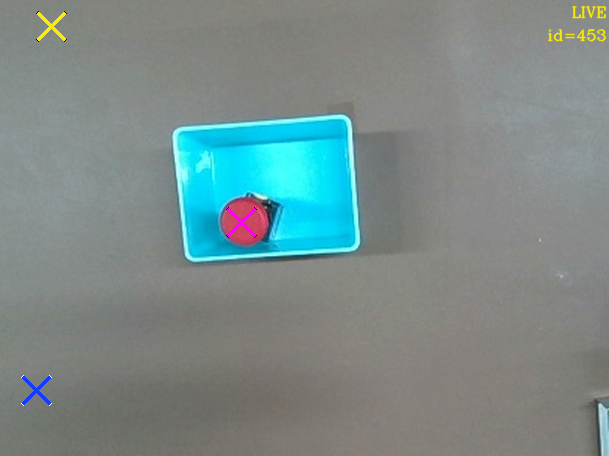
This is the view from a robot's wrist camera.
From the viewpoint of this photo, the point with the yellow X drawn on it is 56.5cm away.
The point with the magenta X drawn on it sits 46.7cm from the camera.
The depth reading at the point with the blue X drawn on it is 58.5cm.
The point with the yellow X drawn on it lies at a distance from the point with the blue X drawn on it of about 34.6cm.
